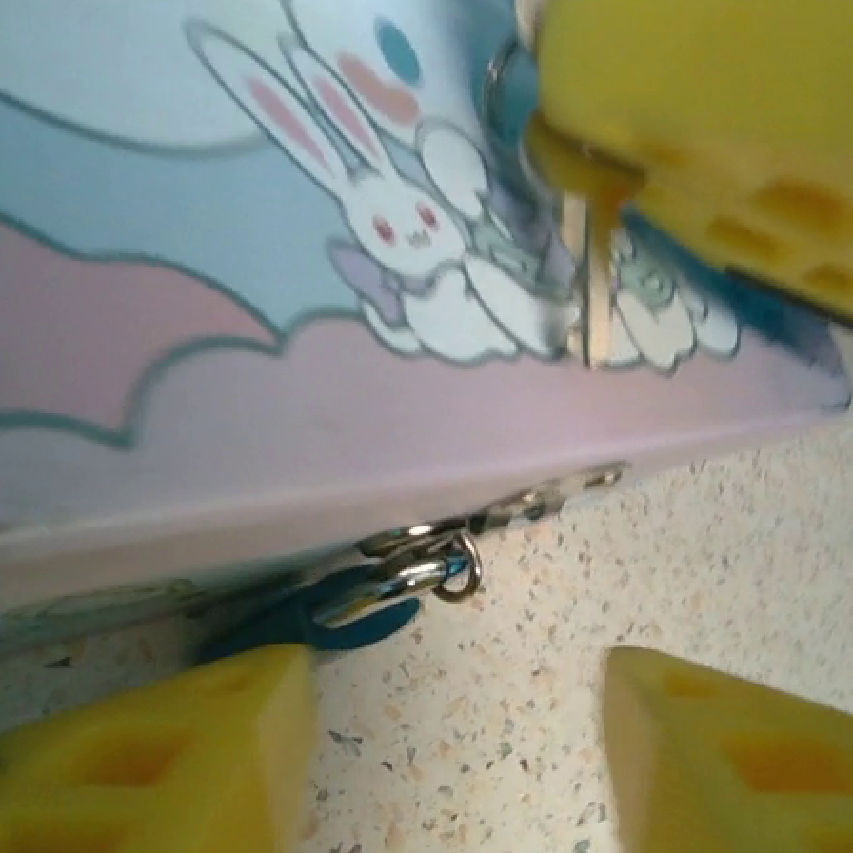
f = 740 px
- Which of the key at [589, 290] or the small teal padlock at [296, 619] could a straight wire from the camera reach using the shorter length?
- the key
- Which direction of camera yaw, left or right, would bring the small teal padlock at [296, 619] closer to the middle of the image?
- left
- Which direction, right or left, must x grow across the image so that the small teal padlock at [296, 619] gets a larger x than the key at [589, 290]?
- left
- In a selfie-style mirrored version of this photo, is the key at [589, 290] on the right side?
- no
